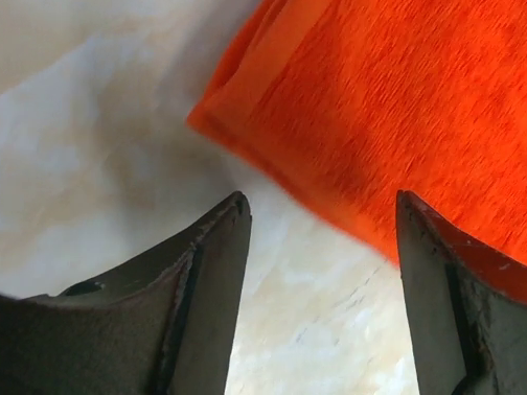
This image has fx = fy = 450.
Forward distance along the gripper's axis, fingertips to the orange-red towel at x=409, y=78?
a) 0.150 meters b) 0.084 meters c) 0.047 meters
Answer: c) 0.047 meters
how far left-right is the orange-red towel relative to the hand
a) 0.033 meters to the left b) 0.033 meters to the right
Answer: b) 0.033 meters to the right
